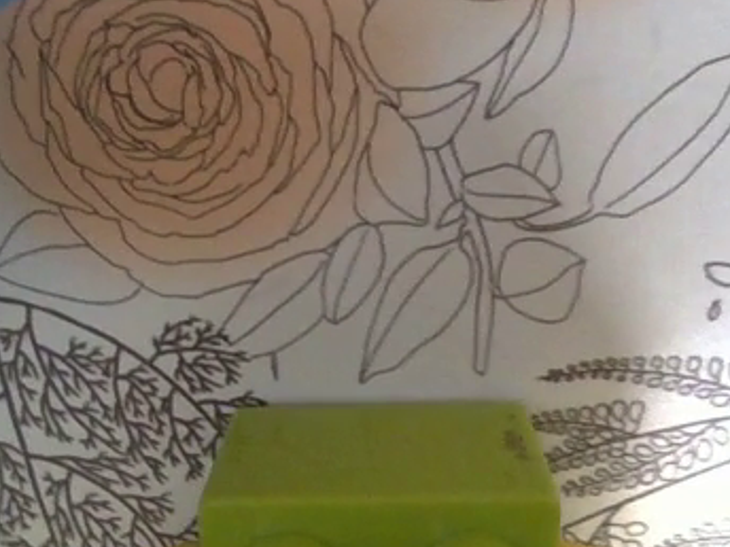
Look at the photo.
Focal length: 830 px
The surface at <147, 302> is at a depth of 9 centimetres.
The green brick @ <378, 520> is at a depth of 7 centimetres.
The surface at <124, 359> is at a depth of 9 centimetres.
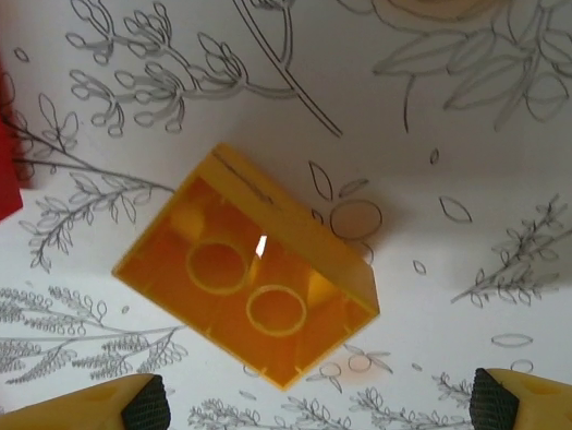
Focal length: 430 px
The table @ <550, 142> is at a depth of 9 centimetres.
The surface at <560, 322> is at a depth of 11 centimetres.
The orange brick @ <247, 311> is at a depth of 9 centimetres.
